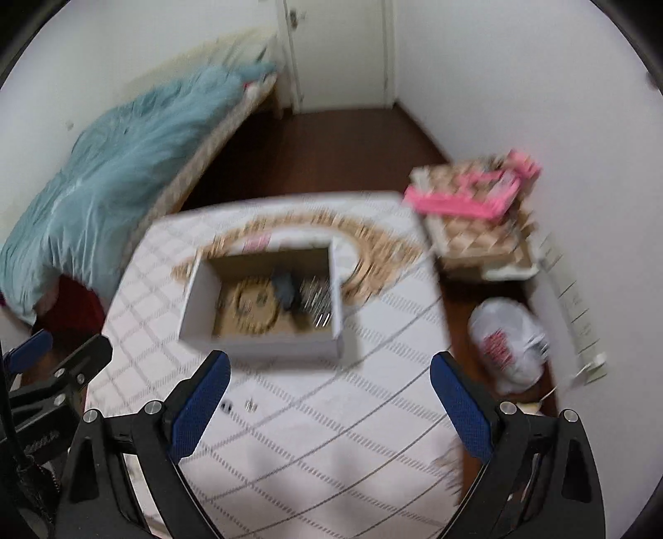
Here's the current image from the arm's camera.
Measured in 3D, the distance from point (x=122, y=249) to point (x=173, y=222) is 0.136m.
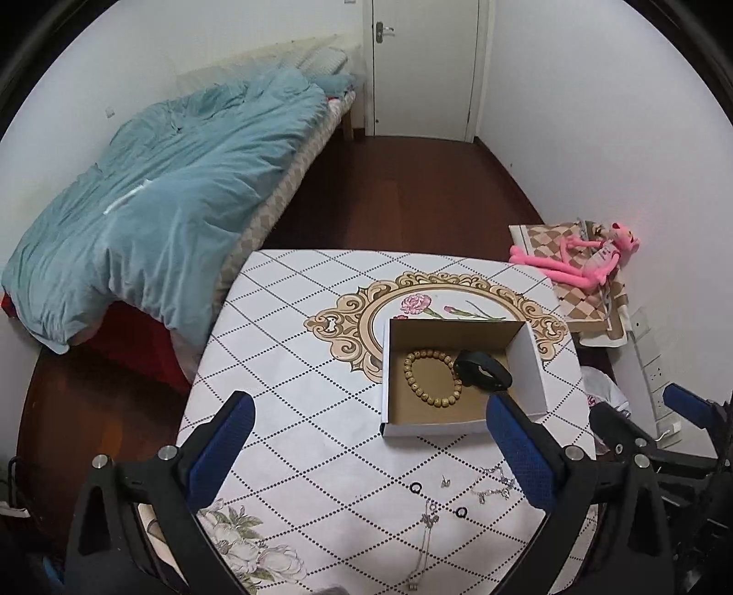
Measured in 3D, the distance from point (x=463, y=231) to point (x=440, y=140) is 1.379m.
